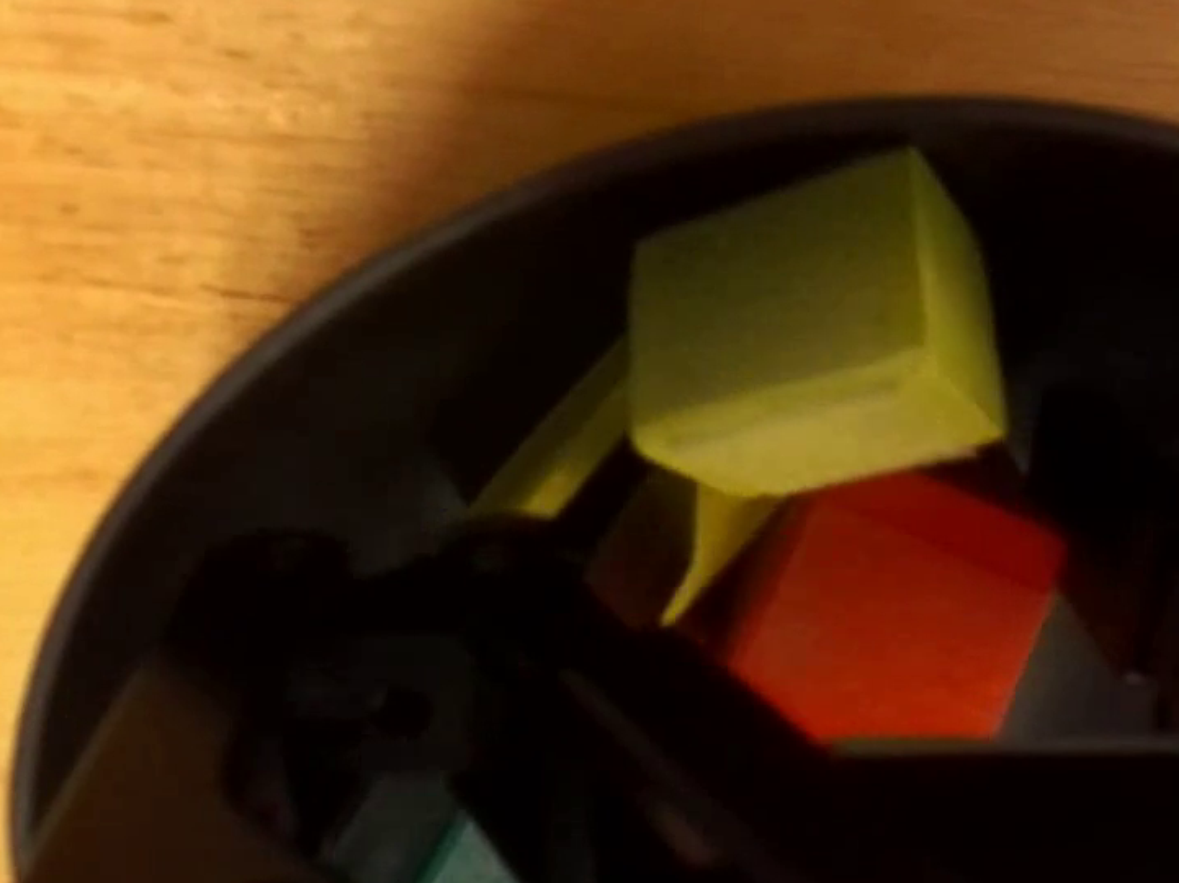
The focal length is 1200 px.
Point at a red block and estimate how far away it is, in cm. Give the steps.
Pixel: (903, 609)
Edge pixels: (780, 510), (1011, 701)
Size in pixels = √((1011 - 780)² + (701 - 510)²) = 300 px
True size ≈ 3.9 cm
Distance from the camera = focal length × true size / size in pixels = 1200 × 3.9 / 300 = 15.6 cm
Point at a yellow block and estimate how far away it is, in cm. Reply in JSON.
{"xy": [797, 314], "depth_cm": 12.2}
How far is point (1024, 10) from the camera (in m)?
0.15
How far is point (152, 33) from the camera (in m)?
0.15
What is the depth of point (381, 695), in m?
0.11
